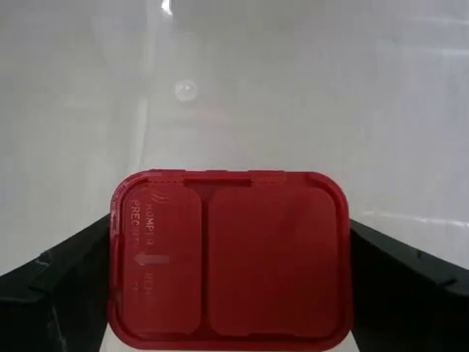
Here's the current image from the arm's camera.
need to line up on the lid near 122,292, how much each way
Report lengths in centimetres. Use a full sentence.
For a straight-on approach to the lid near 122,292, shift the end effector 3.0 centimetres to the left and 0.2 centimetres down.
